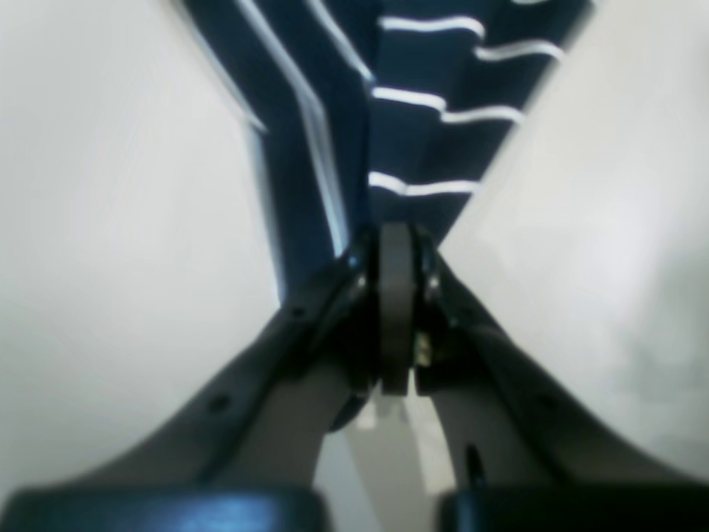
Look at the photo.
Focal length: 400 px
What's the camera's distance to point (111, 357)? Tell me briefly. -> The distance from the camera to point (111, 357) is 17.1 cm.
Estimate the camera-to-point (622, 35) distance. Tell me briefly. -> The distance from the camera to point (622, 35) is 17.0 cm.
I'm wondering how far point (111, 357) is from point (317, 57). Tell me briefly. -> The vector from point (317, 57) to point (111, 357) has a length of 14.5 cm.
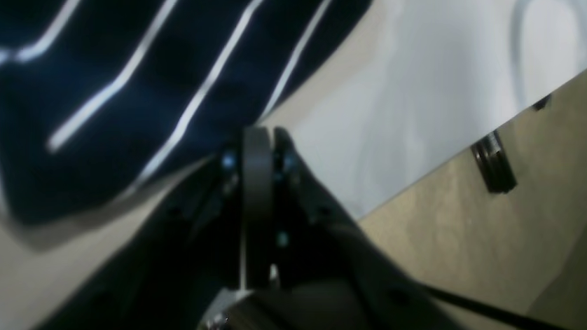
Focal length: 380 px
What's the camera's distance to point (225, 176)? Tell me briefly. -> The distance from the camera to point (225, 176) is 9.5 cm.
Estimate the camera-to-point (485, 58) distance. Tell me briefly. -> The distance from the camera to point (485, 58) is 23.3 cm.
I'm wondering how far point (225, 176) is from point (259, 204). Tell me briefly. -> The vector from point (259, 204) to point (225, 176) has a length of 1.1 cm.
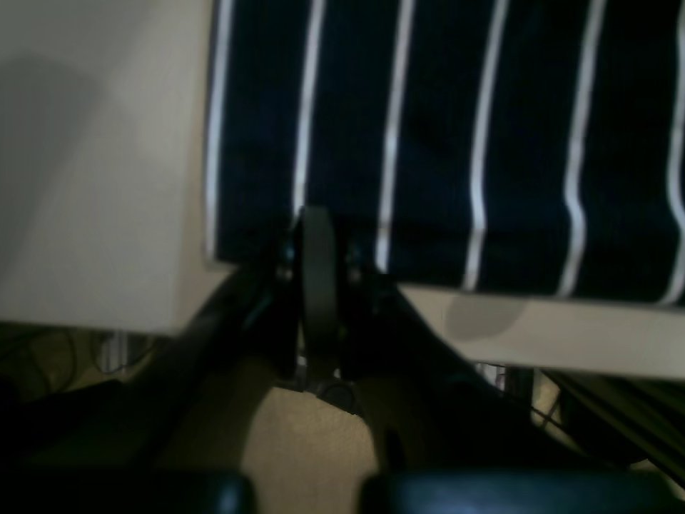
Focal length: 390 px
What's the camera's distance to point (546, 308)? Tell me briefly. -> The distance from the camera to point (546, 308) is 12.4 cm.
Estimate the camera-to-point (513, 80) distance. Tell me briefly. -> The distance from the camera to point (513, 80) is 11.9 cm.
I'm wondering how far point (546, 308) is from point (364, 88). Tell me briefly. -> The vector from point (364, 88) to point (546, 308) has a length of 8.7 cm.
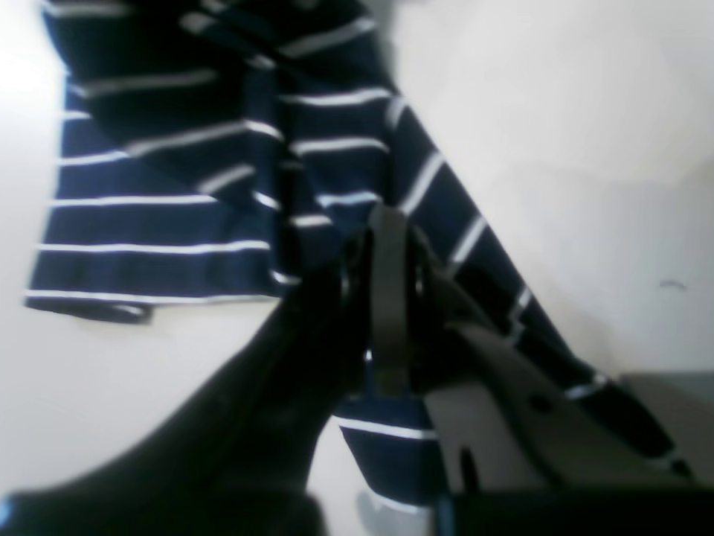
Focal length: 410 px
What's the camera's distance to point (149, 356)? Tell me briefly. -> The distance from the camera to point (149, 356) is 21.0 cm.
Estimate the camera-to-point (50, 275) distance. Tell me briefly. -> The distance from the camera to point (50, 275) is 23.5 cm.
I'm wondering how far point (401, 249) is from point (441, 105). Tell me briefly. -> The vector from point (441, 105) to point (401, 249) has a length of 7.9 cm.
